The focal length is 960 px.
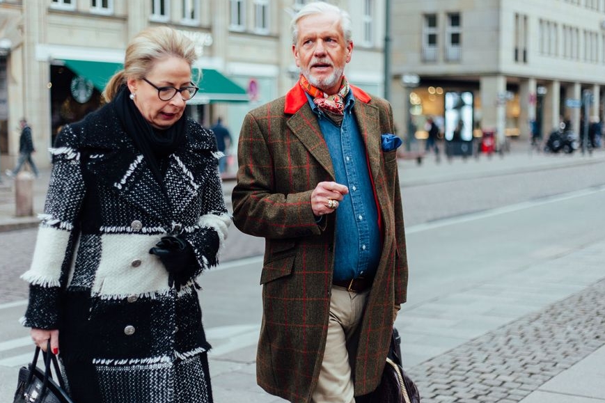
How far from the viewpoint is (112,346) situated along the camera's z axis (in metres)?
3.12

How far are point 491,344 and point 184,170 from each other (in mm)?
4152

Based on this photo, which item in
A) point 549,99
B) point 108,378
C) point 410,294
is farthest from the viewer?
point 549,99

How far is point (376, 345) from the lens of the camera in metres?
3.45

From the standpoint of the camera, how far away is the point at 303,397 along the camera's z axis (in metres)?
3.38

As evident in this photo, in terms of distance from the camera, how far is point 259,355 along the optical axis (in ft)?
11.8

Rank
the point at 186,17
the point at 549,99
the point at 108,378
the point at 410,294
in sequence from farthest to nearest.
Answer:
the point at 549,99, the point at 186,17, the point at 410,294, the point at 108,378

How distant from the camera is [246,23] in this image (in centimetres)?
3469

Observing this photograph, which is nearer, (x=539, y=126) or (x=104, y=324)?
(x=104, y=324)

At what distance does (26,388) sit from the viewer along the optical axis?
122 inches

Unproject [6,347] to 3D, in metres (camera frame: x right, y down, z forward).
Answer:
(-2.14, 1.06, 6.94)

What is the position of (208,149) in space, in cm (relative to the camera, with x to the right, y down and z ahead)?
(-33, -18, 335)

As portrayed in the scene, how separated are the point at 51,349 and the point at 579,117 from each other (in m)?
64.7

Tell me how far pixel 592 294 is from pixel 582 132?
55829mm

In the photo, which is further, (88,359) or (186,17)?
(186,17)

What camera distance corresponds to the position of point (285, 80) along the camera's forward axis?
36.7m

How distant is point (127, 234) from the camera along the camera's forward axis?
3.13m

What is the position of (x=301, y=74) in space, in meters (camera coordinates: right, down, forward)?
(0.00, -0.47, 3.53)

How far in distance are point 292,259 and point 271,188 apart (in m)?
0.27

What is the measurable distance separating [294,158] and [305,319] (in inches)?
22.6

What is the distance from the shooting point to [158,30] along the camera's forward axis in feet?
10.2

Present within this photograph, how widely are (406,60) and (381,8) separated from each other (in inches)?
547

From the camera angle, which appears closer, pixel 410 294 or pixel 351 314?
pixel 351 314
